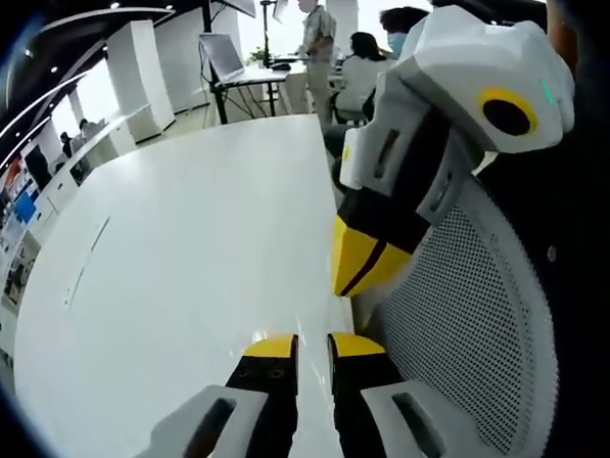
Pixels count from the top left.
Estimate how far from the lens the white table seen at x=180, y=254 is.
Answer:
31.6 centimetres
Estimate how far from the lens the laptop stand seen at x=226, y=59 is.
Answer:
68.6 centimetres
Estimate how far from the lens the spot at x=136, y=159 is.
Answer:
63.6 centimetres
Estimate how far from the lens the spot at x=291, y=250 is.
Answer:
30.8 centimetres
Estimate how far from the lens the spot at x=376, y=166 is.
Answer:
10.4 centimetres
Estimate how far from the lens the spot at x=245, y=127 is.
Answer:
65.1 centimetres
